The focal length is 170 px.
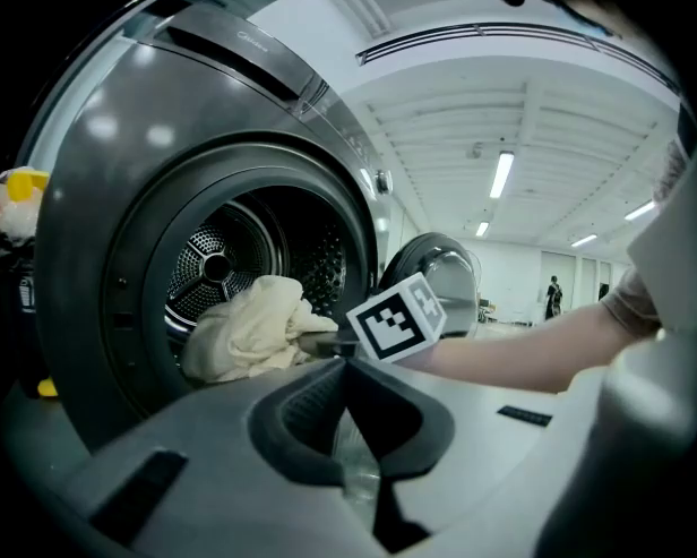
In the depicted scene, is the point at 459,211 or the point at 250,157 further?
the point at 459,211

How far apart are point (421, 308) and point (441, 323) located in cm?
4.3

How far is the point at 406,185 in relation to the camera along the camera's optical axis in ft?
10.226

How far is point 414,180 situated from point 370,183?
137.34 inches

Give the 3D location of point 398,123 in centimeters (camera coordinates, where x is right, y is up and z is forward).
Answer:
(68.5, 204.1, 174.8)

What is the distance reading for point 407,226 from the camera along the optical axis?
4056 millimetres

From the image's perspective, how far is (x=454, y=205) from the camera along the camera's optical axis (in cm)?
356.2

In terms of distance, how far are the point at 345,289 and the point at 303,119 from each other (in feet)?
1.203

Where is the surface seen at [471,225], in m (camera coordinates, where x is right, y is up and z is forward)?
(3.587, 1.533, 4.290)

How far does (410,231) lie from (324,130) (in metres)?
4.472

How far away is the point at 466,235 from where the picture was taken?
4949 mm

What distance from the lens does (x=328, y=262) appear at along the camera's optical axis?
57.7 centimetres

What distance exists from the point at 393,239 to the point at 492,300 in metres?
3.852

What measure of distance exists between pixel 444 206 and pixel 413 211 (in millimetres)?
783

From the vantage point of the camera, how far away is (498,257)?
423.0 centimetres

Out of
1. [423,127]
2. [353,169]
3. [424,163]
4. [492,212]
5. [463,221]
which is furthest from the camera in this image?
[463,221]

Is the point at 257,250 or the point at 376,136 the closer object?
the point at 257,250

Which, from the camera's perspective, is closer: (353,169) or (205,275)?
(353,169)

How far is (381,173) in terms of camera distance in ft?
1.211

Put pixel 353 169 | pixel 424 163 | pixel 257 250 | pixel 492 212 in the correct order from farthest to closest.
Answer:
pixel 492 212 → pixel 424 163 → pixel 257 250 → pixel 353 169

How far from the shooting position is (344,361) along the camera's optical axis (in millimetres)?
101

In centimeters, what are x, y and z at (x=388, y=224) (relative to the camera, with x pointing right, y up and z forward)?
(11.4, 15.3, 46.5)

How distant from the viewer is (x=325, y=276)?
1.930ft
